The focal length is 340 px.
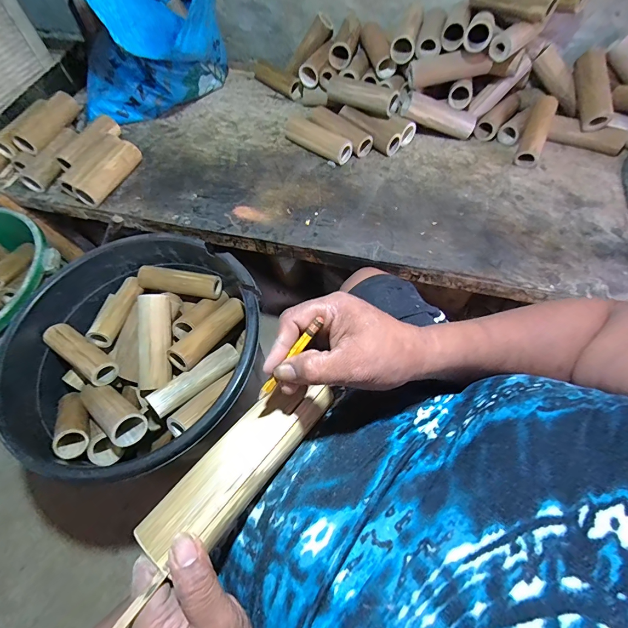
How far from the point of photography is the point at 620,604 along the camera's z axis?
14.4 cm

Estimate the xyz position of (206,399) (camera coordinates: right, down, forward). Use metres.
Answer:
(-0.198, 0.158, 0.622)

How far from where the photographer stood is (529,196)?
0.759m

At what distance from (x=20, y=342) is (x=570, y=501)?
85.9 centimetres

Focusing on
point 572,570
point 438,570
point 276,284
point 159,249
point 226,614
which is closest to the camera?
point 572,570

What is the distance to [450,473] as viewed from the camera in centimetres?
23.6

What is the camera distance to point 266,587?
248 millimetres

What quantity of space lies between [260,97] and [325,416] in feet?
3.327

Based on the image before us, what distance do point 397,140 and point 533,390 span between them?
74.4cm

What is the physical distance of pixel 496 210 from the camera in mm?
736

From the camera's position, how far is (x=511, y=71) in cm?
79.9

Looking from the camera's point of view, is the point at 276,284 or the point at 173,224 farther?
the point at 276,284

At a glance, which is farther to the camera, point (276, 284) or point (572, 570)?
point (276, 284)

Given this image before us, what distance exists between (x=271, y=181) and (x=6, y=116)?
2.426 feet

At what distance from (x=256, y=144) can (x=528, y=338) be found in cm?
82.1

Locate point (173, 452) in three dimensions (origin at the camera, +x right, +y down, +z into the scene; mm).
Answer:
(-214, 212, 515)

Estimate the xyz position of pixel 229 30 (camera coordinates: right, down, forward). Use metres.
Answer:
(-0.256, -0.856, 1.019)

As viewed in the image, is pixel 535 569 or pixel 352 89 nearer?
pixel 535 569

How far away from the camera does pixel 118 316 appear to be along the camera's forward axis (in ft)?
2.343

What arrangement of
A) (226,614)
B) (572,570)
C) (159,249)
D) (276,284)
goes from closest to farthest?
1. (572,570)
2. (226,614)
3. (159,249)
4. (276,284)

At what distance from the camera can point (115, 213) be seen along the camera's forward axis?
77.5 cm

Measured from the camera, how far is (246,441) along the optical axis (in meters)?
0.274

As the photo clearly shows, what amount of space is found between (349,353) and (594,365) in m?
0.221
